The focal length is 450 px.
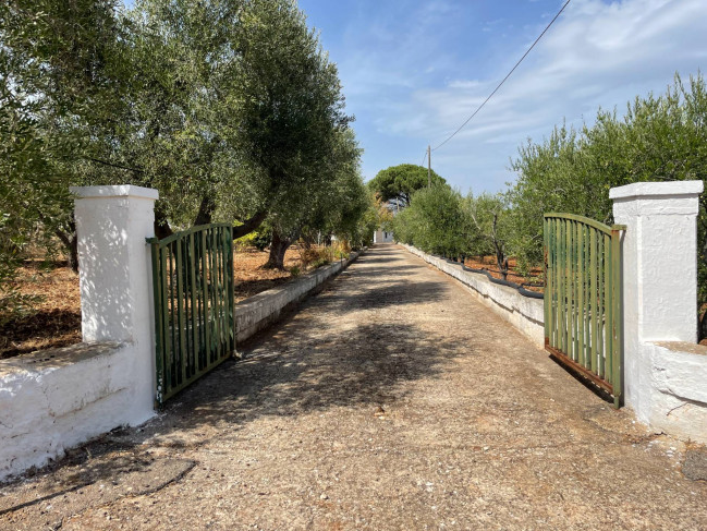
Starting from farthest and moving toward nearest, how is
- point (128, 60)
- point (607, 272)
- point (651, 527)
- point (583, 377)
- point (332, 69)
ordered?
1. point (332, 69)
2. point (128, 60)
3. point (583, 377)
4. point (607, 272)
5. point (651, 527)

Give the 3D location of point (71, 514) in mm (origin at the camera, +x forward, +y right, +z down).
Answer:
(2598, -1635, 1439)

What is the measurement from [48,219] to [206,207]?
17.7ft

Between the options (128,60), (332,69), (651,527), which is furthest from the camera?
(332,69)

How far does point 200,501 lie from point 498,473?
190cm

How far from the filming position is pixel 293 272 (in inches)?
523

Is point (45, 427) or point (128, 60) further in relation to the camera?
point (128, 60)

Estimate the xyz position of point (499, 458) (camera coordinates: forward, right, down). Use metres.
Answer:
(3.17, 1.03, 1.36)

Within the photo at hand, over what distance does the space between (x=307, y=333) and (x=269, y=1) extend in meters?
6.19

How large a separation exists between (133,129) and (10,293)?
14.6 feet

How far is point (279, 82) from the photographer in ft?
27.5

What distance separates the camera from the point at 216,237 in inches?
208

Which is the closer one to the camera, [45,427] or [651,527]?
[651,527]

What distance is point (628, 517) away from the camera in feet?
8.16

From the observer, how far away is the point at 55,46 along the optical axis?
4133 mm

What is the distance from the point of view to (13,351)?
482 cm

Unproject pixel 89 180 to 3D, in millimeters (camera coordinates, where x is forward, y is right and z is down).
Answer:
(7358, -4327, -1395)

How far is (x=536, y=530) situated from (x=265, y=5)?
895 cm

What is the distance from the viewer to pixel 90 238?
3.81m

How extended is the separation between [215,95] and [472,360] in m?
6.12

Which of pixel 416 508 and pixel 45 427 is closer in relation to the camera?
pixel 416 508

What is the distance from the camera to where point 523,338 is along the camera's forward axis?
7.03 meters

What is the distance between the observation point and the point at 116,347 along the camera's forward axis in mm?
3685
